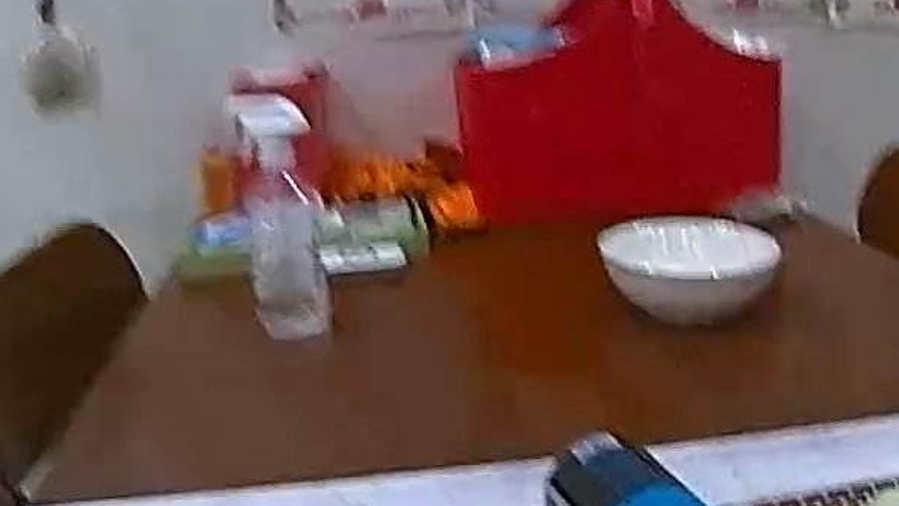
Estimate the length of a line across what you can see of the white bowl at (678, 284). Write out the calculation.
Physical size ≈ 14.9 cm
Opposite edges: (609, 271), (777, 271)
Size in the image = 777 - 609 = 168 px
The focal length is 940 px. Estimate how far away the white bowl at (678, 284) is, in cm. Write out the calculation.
Depth = focal length × physical size / size in the image = 940 × 14.9 / 168 = 83.4 cm
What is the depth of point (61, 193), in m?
1.199
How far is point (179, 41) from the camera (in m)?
1.159
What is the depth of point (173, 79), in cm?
117.8
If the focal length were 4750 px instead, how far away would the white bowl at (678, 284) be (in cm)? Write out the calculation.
Depth = focal length × physical size / size in the image = 4750 × 14.9 / 168 = 421.3 cm
